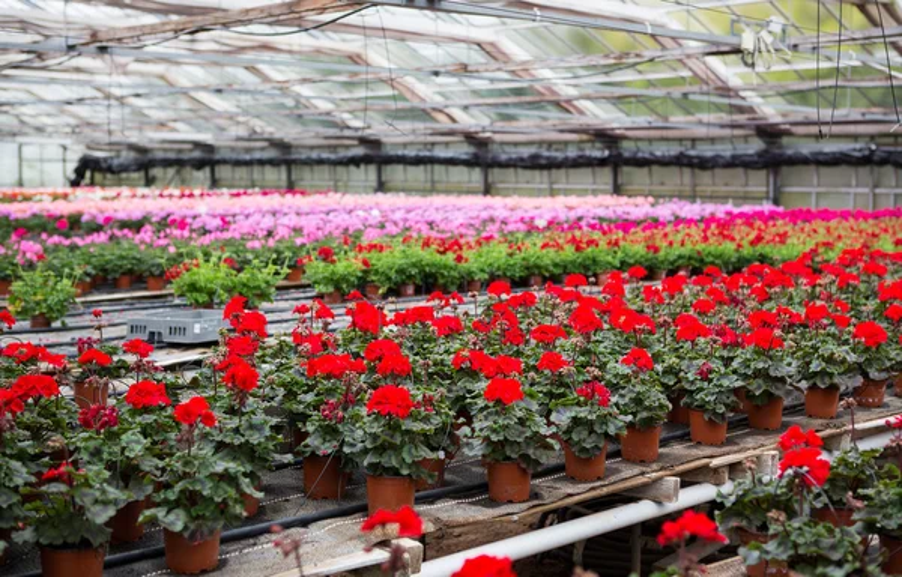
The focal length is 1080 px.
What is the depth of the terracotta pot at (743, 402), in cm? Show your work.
Opposite edges: (741, 386), (747, 414)
Actual size ≈ 14.0 cm
Size in the image = √((747 − 741)² + (414 − 386)²) = 29 px
Depth = focal length × actual size ÷ size in the image = 1080 × 14.0 ÷ 29 = 521.4 cm
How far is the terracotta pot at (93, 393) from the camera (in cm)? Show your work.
Opposite edges: (73, 395), (108, 395)
Actual size ≈ 15.6 cm
Size in the image = 108 − 73 = 35 px
Depth = focal length × actual size ÷ size in the image = 1080 × 15.6 ÷ 35 = 481.4 cm
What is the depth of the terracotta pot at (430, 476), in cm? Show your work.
Opposite edges: (430, 458), (430, 489)
Actual size ≈ 11.8 cm
Size in the image = 489 − 458 = 31 px
Depth = focal length × actual size ÷ size in the image = 1080 × 11.8 ÷ 31 = 411.1 cm
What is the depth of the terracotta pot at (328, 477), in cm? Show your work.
Opposite edges: (302, 477), (347, 477)
Actual size ≈ 16.8 cm
Size in the image = 347 − 302 = 45 px
Depth = focal length × actual size ÷ size in the image = 1080 × 16.8 ÷ 45 = 403.2 cm
